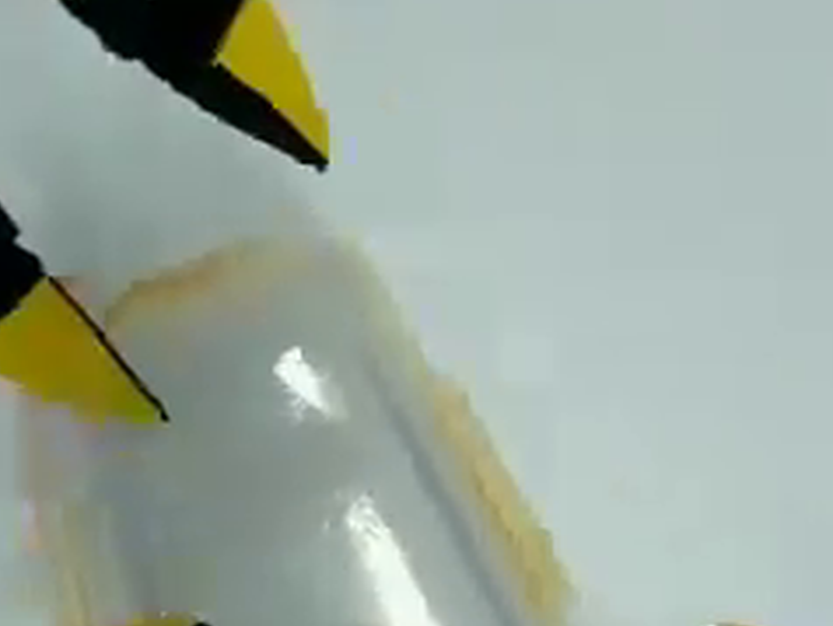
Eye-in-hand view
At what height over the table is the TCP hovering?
9.9 cm
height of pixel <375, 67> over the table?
0.0 cm
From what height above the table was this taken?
23.6 cm
